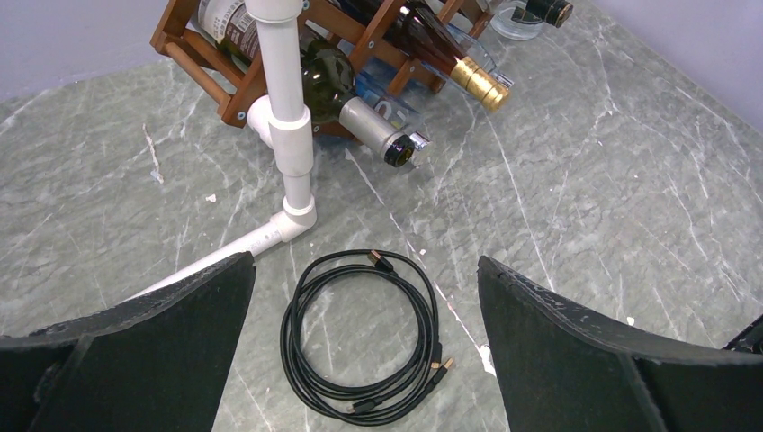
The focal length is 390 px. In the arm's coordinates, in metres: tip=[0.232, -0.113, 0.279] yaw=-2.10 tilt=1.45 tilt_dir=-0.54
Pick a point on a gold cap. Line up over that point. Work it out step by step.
Gold cap: pixel (470, 76)
Where the gripper would land: (350, 383)
Error right in the picture ~ 0.111 m
Error up in the picture ~ 0.286 m
Picture right, in the arm's axes = (cos(yaw), sin(yaw)) = (cos(-2.10), sin(-2.10)) = (-0.505, -0.863)
Picture up, in the arm's axes = (-sin(yaw), cos(yaw)) = (0.863, -0.505)
Move = error right * picture right + error up * picture up = 0.111 * (-0.505, -0.863) + 0.286 * (0.863, -0.505) = (0.191, -0.240) m
Goal = tip + move = (0.232, -0.113) + (0.191, -0.240) = (0.423, -0.353) m
Length of the move = sqrt(0.191**2 + (-0.240)**2) = 0.307 m
Lined up already (within 0.02 m)? 0.307 >= 0.02, so no
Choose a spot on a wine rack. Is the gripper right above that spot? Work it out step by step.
Wine rack: pixel (178, 42)
Where the gripper would land: (350, 383)
Error right in the picture ~ -0.179 m
Error up in the picture ~ 0.267 m
Picture right, in the arm's axes = (cos(yaw), sin(yaw)) = (cos(-2.10), sin(-2.10)) = (-0.505, -0.863)
Picture up, in the arm's axes = (-sin(yaw), cos(yaw)) = (0.863, -0.505)
Move = error right * picture right + error up * picture up = -0.179 * (-0.505, -0.863) + 0.267 * (0.863, -0.505) = (0.321, 0.020) m
Goal = tip + move = (0.232, -0.113) + (0.321, 0.020) = (0.553, -0.093) m
Length of the move = sqrt(0.321**2 + 0.020**2) = 0.322 m
Lined up (within 0.02 m)? 0.322 >= 0.02, so no
